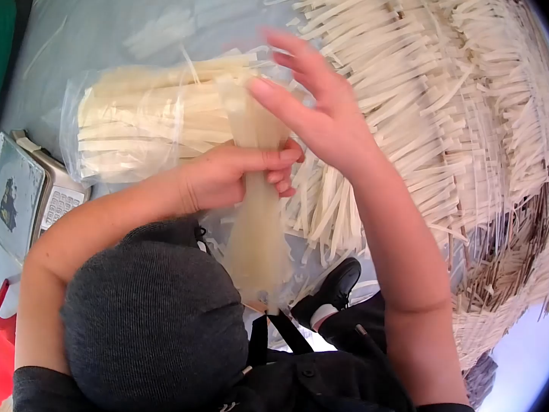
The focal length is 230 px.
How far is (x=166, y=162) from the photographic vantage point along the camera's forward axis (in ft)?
1.140

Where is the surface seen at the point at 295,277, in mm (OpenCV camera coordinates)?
(63, 203, 643)

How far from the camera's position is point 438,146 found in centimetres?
53.0

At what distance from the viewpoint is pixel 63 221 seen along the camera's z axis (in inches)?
6.60

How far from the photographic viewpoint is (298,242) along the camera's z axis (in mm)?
603

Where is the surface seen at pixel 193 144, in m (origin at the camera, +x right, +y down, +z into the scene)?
(-0.126, -0.098, 0.343)

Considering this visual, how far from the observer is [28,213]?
325 mm

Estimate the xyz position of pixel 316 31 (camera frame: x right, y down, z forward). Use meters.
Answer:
(0.132, -0.449, 0.479)

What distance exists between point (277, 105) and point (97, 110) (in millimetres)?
345

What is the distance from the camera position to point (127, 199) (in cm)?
20.3

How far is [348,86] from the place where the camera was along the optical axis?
0.551 ft

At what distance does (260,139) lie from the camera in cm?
21.8

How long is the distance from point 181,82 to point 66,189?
0.380 meters

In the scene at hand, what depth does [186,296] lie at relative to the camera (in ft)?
0.450
